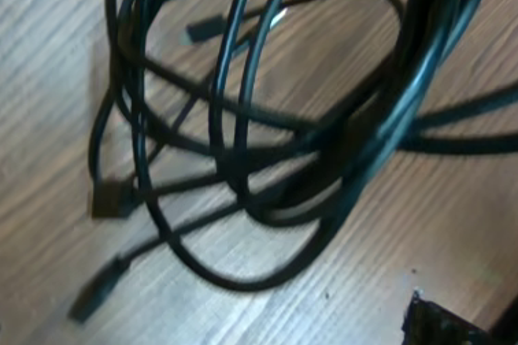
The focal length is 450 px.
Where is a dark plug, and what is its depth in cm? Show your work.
Pixel: (100, 285)
Opposite edges: (69, 318), (127, 261)
Apparent size = √((127 - 69)² + (318 - 261)²) = 81 px
True size ≈ 5.2 cm
Distance = focal length × true size / apparent size = 450 × 5.2 / 81 = 28.9 cm
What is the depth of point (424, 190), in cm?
36.4
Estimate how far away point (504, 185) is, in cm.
39.0
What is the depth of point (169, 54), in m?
0.293
